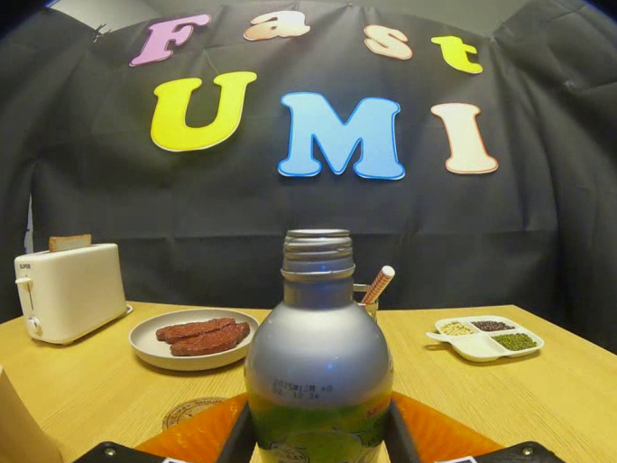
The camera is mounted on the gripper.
Judging by eye, the divided white tray @ 485,337 is 359 millimeters from the camera.
In this photo, of the silver bottle @ 318,375 and point 385,271, the one closer to the camera is the silver bottle @ 318,375.
Ranking the striped straw @ 378,284 and the white toaster @ 69,292 by depth, the farther comes out as the white toaster.
Checking point 206,342 against point 234,97, the farther from the camera turns out to be point 234,97.
The range from the camera to point 114,152 is 692 millimeters.
In camera coordinates, point 242,197 has a depth of 685 millimeters.
